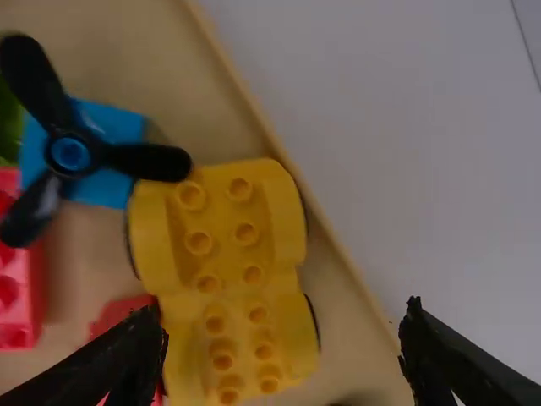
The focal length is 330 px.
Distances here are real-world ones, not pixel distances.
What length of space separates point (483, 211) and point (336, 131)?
0.092 m

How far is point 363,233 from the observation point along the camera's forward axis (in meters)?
0.152

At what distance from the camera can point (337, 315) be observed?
0.159 m

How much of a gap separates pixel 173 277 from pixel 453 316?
15.6cm

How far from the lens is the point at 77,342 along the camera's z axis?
0.133 metres

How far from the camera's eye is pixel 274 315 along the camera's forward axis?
121mm

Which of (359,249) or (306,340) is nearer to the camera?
(306,340)

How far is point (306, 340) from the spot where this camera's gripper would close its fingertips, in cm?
3.3

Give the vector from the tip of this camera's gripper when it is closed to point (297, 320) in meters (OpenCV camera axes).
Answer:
(0.007, 0.008, 0.027)

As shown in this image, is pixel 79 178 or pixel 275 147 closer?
pixel 79 178

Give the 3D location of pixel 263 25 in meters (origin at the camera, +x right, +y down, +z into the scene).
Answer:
(-0.005, -0.066, 0.121)

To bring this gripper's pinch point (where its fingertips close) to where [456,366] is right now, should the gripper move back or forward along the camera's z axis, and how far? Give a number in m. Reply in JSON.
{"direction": "back", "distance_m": 0.027}

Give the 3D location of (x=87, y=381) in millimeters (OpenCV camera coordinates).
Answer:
(-35, 32, 61)

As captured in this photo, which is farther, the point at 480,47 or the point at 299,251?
the point at 480,47

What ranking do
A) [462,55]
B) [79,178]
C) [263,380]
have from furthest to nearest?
[462,55] → [263,380] → [79,178]

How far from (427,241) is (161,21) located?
0.149 m

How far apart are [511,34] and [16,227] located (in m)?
0.205

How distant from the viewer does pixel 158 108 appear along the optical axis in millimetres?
121

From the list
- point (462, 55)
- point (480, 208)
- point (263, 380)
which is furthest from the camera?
point (480, 208)

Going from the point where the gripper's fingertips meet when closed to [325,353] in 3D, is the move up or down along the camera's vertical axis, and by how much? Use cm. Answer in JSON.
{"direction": "down", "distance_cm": 3.8}

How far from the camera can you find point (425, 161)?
15.2cm

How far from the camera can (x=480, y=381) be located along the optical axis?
6.0 cm

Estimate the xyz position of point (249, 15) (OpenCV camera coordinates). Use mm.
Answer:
(-10, -69, 119)

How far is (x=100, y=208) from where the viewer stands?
0.123 m

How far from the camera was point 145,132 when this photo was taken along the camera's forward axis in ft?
0.397

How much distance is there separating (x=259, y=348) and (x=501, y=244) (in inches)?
5.61

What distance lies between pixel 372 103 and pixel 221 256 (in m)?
0.088
